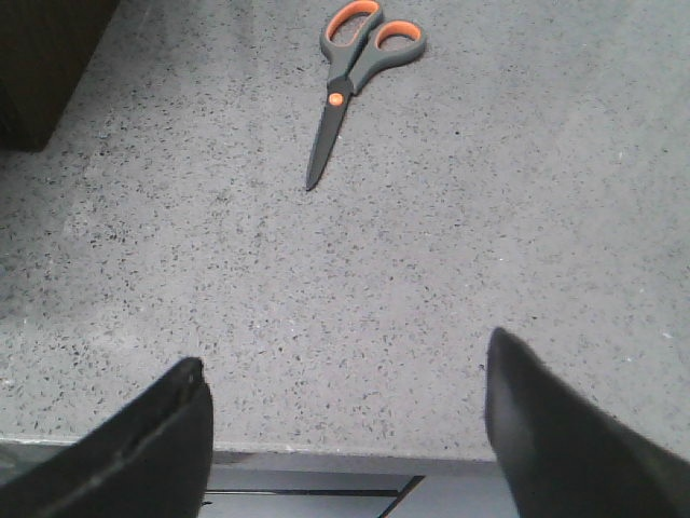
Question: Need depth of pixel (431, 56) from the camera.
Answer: 41.7 centimetres

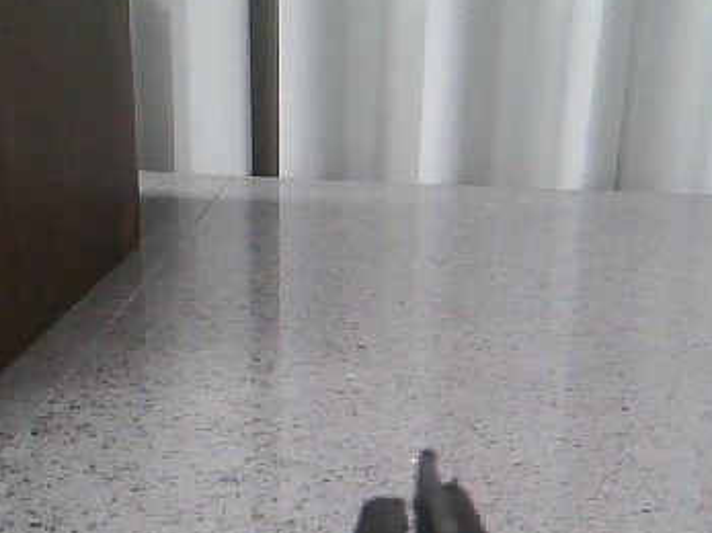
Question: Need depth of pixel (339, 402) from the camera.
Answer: 41.3 centimetres

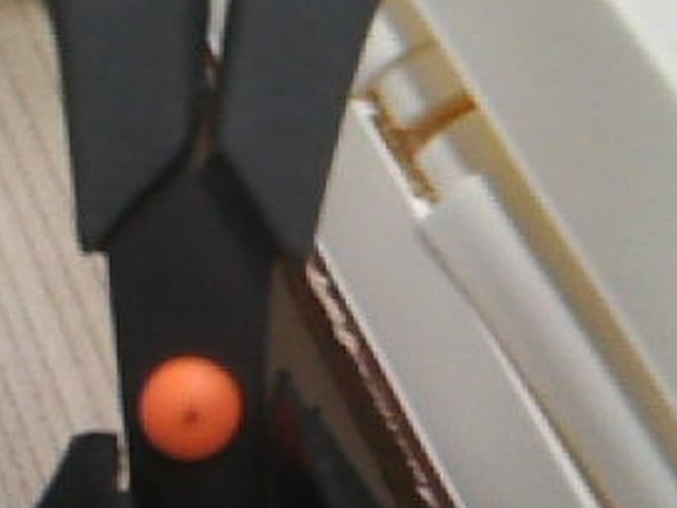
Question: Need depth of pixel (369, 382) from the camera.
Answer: 29.0 centimetres

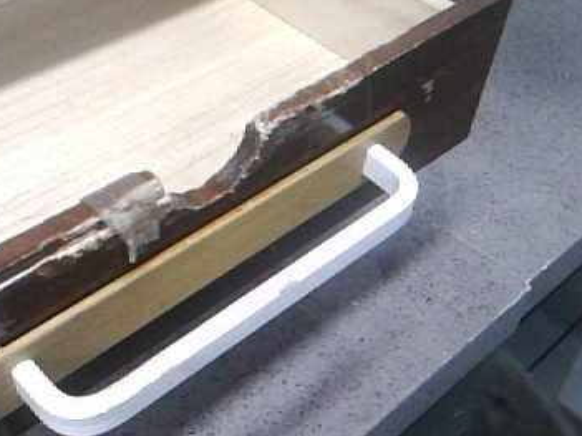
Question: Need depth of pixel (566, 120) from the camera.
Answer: 57.6 centimetres

